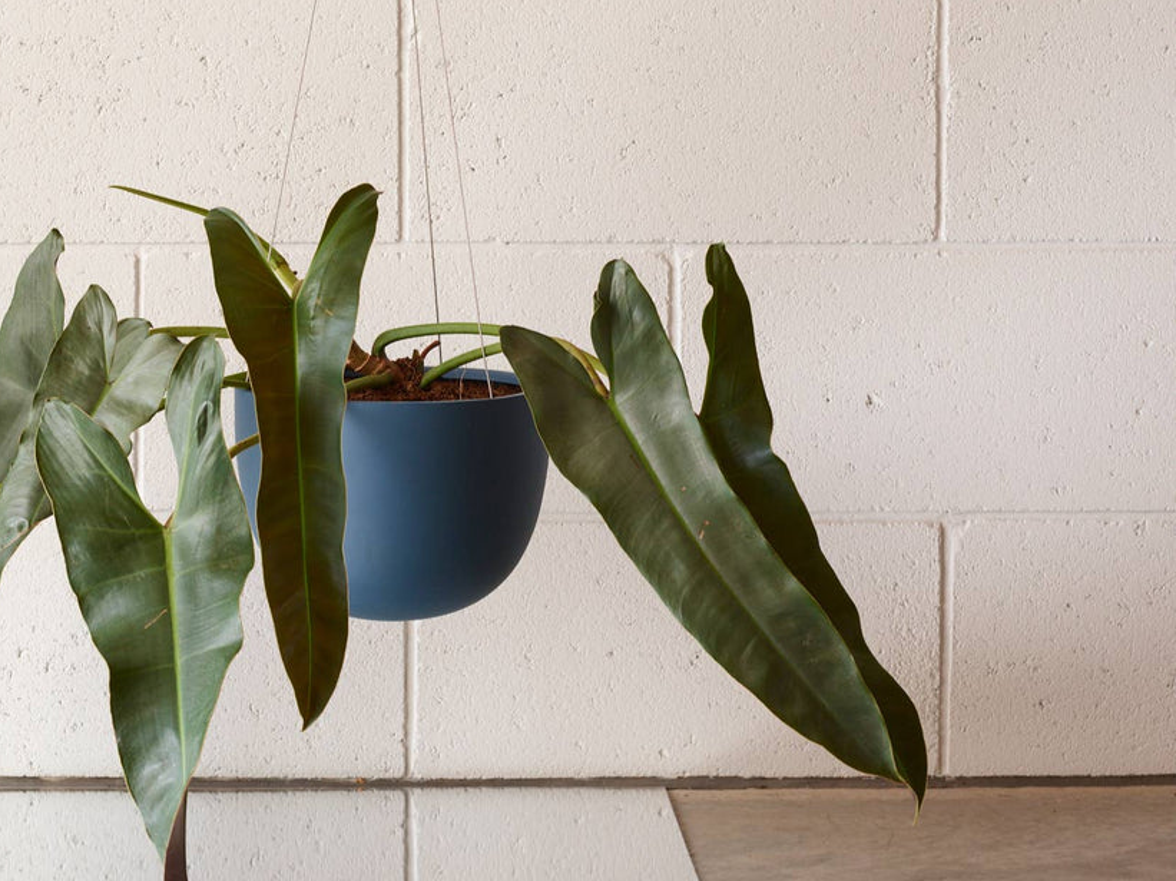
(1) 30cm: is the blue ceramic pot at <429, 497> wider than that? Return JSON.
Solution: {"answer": false}
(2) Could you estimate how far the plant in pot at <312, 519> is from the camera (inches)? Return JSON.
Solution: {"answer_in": 66.3}
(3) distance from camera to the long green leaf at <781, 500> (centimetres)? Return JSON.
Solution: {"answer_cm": 174.1}
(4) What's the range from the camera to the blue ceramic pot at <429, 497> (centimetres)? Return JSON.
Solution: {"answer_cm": 183.6}
